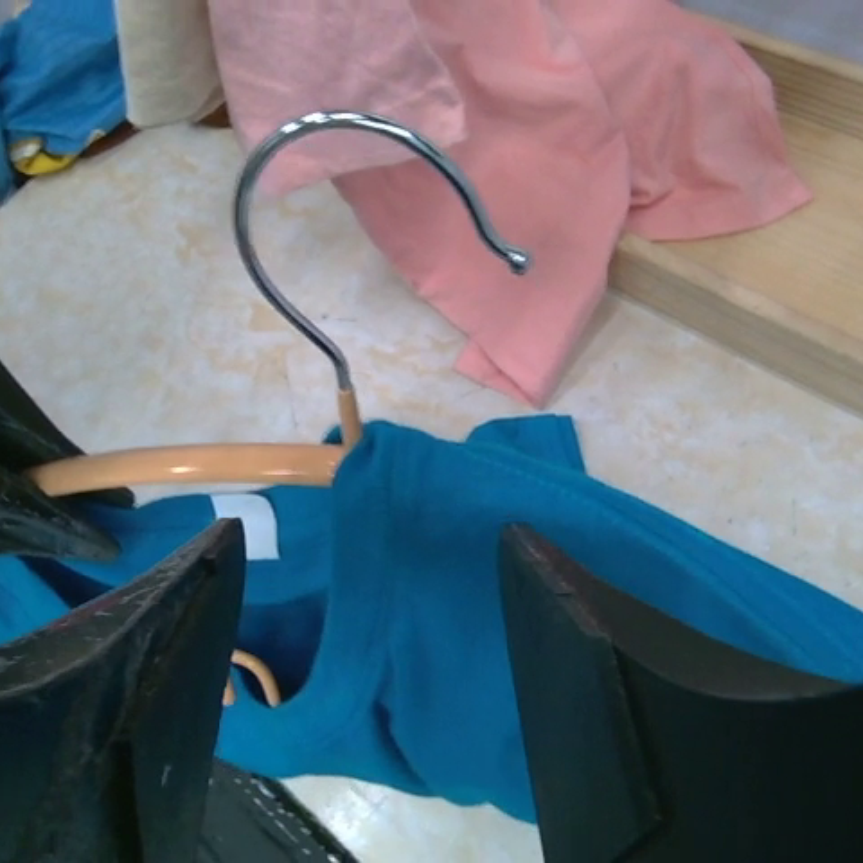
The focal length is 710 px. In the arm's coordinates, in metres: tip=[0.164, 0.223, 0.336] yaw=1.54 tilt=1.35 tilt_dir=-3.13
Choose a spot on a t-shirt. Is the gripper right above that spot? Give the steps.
T-shirt: pixel (374, 619)
Going straight down, the gripper lands at: (402, 586)
Offset right in the picture ≈ -0.010 m
Offset up in the picture ≈ -0.005 m
Picture right, in the arm's axes = (cos(yaw), sin(yaw)) = (cos(1.54), sin(1.54)) = (0.031, 1.000)
Picture up, in the arm's axes = (-sin(yaw), cos(yaw)) = (-1.000, 0.031)
Move = offset right × picture right + offset up × picture up = -0.010 × (0.031, 1.000) + (-0.005) × (-1.000, 0.031) = (0.005, -0.010) m
Goal = tip + move = (0.164, 0.223) + (0.005, -0.010) = (0.169, 0.213) m
Distance to move = √(0.005² + (-0.010)²) = 0.011 m
Lined up (within 0.02 m)? 0.011 < 0.02, so yes
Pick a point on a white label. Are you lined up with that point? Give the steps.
White label: pixel (254, 511)
Going straight down, the gripper lands at: (402, 586)
Offset right in the picture ≈ -0.056 m
Offset up in the picture ≈ 0.037 m
Picture right, in the arm's axes = (cos(yaw), sin(yaw)) = (cos(1.54), sin(1.54)) = (0.031, 1.000)
Picture up, in the arm's axes = (-sin(yaw), cos(yaw)) = (-1.000, 0.031)
Move = offset right × picture right + offset up × picture up = -0.056 × (0.031, 1.000) + 0.037 × (-1.000, 0.031) = (-0.039, -0.055) m
Goal = tip + move = (0.164, 0.223) + (-0.039, -0.055) = (0.125, 0.168) m
Distance to move = √((-0.039)² + (-0.055)²) = 0.067 m
Lined up (within 0.02 m)? 0.067 ≥ 0.02, so no
